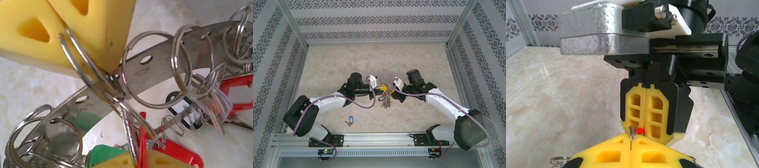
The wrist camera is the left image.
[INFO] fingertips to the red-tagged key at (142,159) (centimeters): 2
